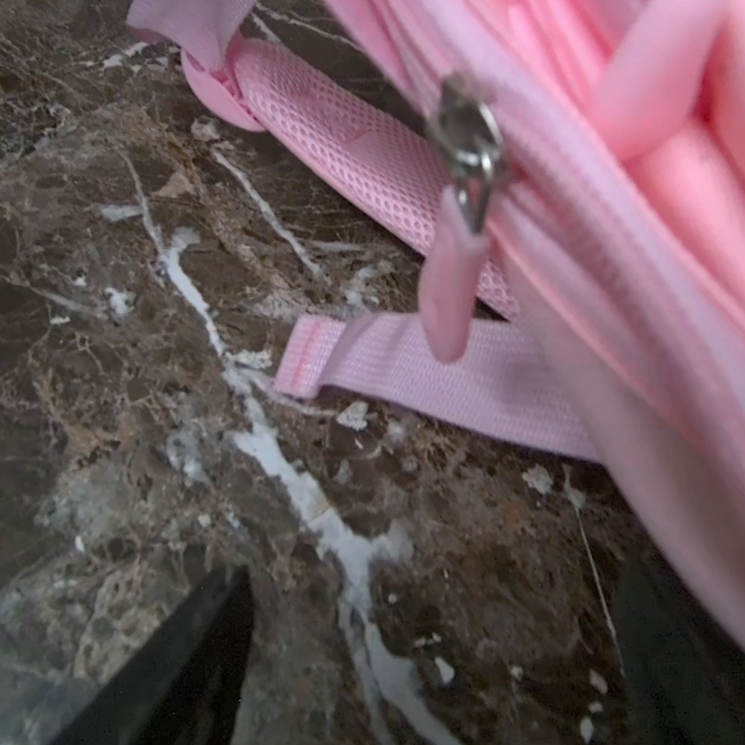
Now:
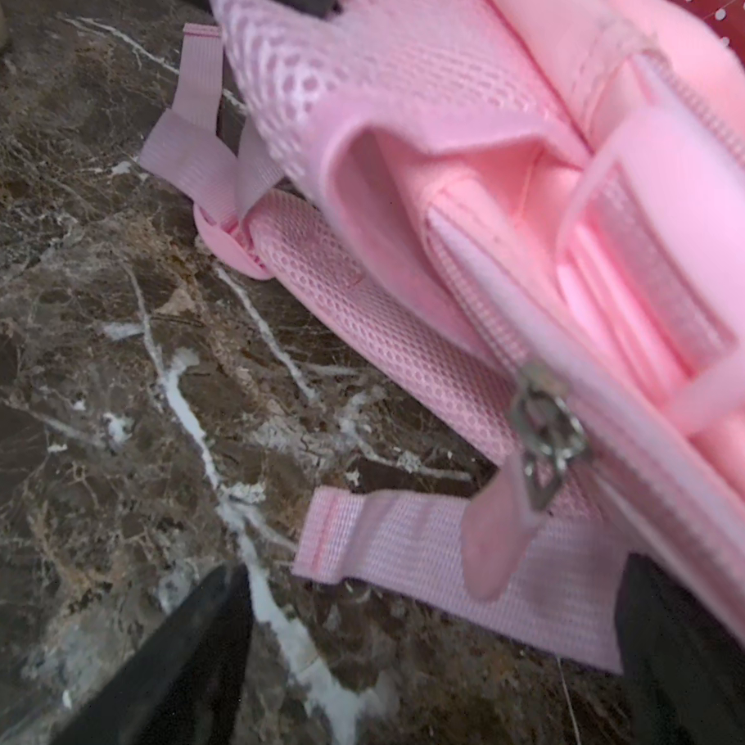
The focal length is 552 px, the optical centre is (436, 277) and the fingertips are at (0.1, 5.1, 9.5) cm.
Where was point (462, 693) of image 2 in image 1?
[477, 539]
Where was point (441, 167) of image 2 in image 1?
out of view
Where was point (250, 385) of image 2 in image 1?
[253, 261]
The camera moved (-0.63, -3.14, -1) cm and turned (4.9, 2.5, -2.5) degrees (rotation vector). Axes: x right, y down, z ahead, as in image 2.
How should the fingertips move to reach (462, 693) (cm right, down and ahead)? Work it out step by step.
Match in image 1: (477, 539)
Lens distortion: small, but non-square pixels can throw off triangulation
Depth ≈ 16.9 cm
Right of the camera ≈ 0.8 cm
Down from the camera ≈ 11.9 cm
Offset = (right, down, depth) - fingertips = (0.8, 11.9, 16.9) - (0.1, 5.1, 9.5) = (0.7, 6.8, 7.4) cm
Between the fingers? no
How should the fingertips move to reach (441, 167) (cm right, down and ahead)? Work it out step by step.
Match in image 1: out of view, so can't triangulate
Depth ≈ 9.3 cm
Right of the camera ≈ 0.1 cm
Down from the camera ≈ -1.7 cm
Offset = (right, down, depth) - fingertips = (0.1, -1.7, 9.3) - (0.1, 5.1, 9.5) = (0.0, -6.8, -0.2) cm
Between the fingers? no
